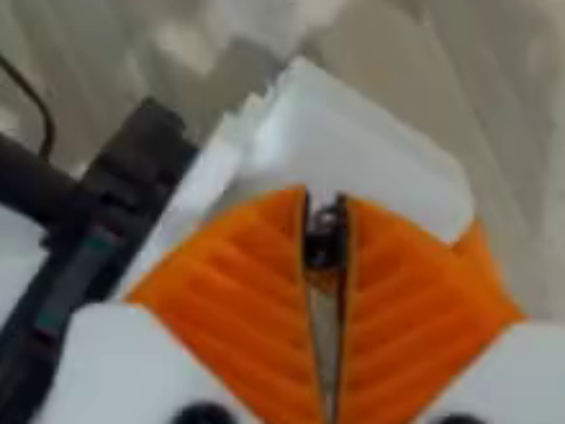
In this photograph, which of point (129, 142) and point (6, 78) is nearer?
point (129, 142)

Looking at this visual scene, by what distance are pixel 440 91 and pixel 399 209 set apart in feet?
0.581

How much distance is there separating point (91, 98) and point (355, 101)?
21.1 cm

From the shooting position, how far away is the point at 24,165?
0.218 m

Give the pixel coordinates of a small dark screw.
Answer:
[324, 235]

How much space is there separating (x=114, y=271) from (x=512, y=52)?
0.224 meters

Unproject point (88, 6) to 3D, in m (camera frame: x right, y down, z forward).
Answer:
(-0.079, -0.084, 0.385)

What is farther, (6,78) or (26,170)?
(6,78)

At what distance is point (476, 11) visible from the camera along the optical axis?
0.368 meters

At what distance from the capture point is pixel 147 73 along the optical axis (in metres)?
0.391

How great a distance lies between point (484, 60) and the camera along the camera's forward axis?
0.374 meters

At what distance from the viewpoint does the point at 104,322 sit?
159 mm

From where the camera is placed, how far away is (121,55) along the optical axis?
390 mm

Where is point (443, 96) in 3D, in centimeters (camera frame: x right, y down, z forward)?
(6.6, -4.7, 38.1)

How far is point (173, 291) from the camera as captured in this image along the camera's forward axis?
16.7 cm

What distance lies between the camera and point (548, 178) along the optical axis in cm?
38.7

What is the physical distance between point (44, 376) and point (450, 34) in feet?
0.731
